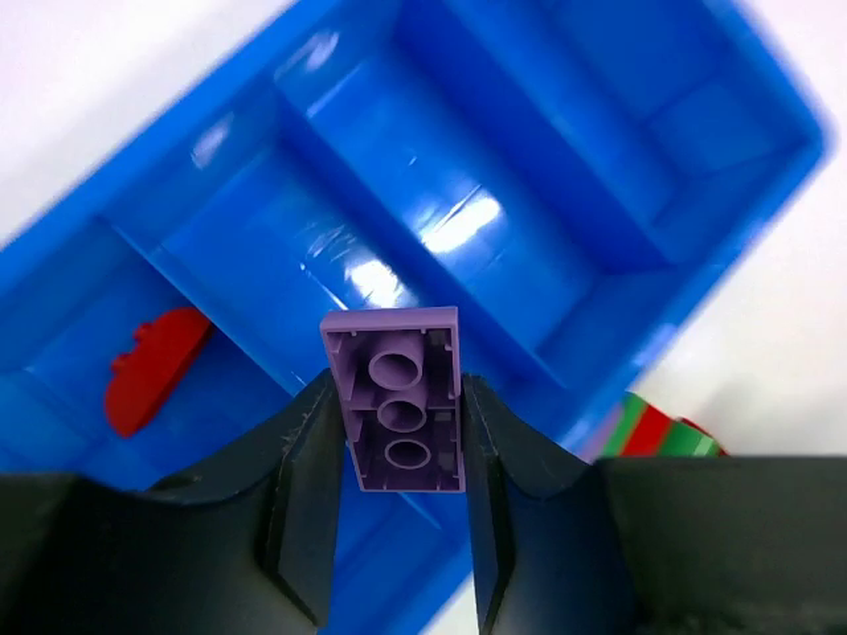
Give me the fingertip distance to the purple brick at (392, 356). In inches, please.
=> 0.9 inches
